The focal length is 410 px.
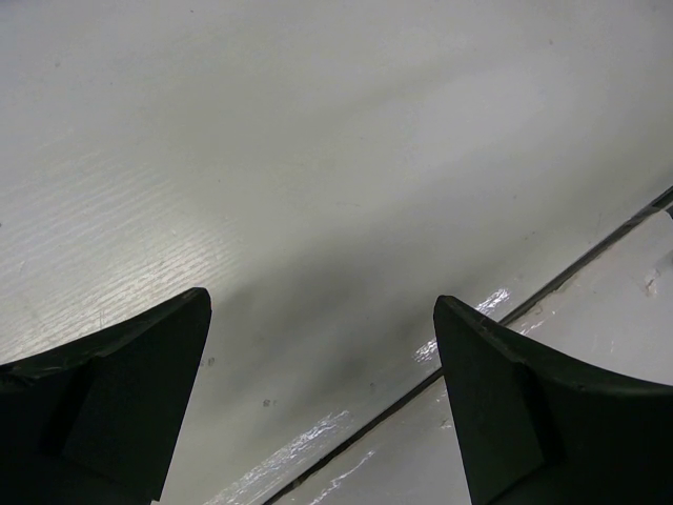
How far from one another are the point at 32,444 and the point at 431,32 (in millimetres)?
290

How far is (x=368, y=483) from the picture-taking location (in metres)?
0.235

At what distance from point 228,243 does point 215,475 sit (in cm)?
12.4

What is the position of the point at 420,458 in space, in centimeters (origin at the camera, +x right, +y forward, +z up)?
(4.9, 24.3, -11.9)

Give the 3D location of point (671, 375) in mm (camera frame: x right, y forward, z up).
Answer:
(233, 284, -82)

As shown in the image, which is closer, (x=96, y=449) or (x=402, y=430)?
(x=96, y=449)

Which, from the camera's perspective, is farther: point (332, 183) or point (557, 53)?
point (557, 53)

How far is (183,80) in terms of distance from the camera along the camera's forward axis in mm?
231

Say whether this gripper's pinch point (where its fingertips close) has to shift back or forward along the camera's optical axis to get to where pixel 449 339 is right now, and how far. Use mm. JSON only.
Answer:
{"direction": "back", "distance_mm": 18}

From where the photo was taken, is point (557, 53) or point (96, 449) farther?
point (557, 53)

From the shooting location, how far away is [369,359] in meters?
0.242

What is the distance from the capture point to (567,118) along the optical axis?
28.4 centimetres

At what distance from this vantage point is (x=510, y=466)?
8.6 centimetres

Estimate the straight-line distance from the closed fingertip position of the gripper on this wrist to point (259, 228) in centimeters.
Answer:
9.8

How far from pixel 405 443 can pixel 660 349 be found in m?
0.195

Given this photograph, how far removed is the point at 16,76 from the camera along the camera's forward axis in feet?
0.698

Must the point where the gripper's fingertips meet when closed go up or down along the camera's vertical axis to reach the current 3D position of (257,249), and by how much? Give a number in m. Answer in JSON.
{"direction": "up", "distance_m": 0.020}

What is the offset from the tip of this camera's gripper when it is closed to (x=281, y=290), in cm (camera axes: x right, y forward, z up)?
(-2.5, 8.4, -0.3)

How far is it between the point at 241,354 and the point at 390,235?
11.0cm

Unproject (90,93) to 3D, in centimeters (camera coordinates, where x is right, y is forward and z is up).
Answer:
(-13.2, 22.0, 8.8)

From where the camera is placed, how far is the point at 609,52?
11.67 inches

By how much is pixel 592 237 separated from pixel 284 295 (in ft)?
0.700

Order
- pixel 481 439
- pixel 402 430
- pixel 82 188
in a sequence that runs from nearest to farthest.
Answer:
1. pixel 481 439
2. pixel 82 188
3. pixel 402 430

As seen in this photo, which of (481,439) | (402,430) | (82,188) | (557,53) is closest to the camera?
(481,439)

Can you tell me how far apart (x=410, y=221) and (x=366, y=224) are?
0.093 feet

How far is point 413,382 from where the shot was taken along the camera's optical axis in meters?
0.246

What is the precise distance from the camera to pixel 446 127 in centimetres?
26.4
